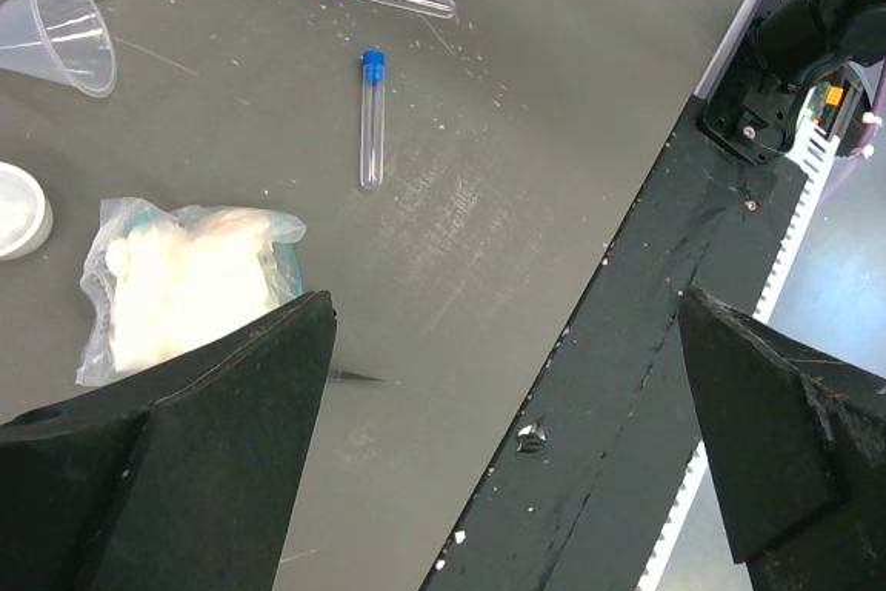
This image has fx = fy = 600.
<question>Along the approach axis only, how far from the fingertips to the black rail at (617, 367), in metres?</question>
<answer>Approximately 0.098 metres</answer>
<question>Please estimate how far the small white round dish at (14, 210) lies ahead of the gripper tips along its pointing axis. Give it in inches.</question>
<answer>Approximately 3.8 inches</answer>
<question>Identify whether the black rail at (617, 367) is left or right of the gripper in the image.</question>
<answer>Right</answer>
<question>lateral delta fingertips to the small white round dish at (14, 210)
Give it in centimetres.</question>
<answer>Left: 22.1 centimetres</answer>
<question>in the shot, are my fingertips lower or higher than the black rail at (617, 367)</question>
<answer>Higher</answer>
